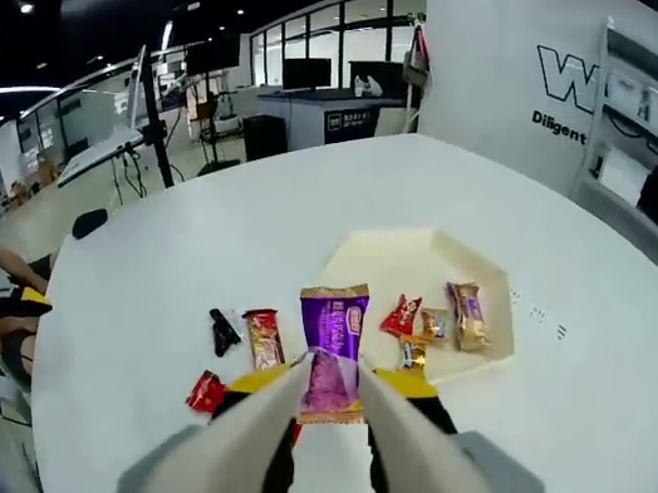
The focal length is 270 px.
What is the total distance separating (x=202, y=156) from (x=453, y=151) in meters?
3.418

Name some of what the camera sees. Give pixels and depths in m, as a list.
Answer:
- tray (381, 262): 0.304 m
- tabletop (163, 295): 0.268 m
- red wrapper (206, 390): 0.171 m
- purple packet (332, 331): 0.135 m
- brown-purple bar (465, 312): 0.221 m
- orange bar (264, 335): 0.218 m

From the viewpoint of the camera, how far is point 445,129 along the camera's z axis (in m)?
2.114

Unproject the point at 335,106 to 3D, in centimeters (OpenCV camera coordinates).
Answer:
(5.5, -109.7, 185.3)

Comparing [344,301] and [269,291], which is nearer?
[344,301]

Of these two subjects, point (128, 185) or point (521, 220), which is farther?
point (128, 185)

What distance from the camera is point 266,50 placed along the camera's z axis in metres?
4.701

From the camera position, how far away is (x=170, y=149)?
3524mm

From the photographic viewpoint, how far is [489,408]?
0.542ft

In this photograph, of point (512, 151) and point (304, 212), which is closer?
point (304, 212)

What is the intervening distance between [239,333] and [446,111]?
2.487 meters

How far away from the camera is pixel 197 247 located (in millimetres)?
343

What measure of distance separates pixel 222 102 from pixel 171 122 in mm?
964

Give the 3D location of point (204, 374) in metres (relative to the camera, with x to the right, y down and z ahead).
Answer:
(-0.103, 0.106, 0.183)

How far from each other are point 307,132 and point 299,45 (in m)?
3.431

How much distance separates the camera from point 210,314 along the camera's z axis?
9.51 inches

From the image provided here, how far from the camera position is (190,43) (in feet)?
13.056

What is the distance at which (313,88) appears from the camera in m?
2.372
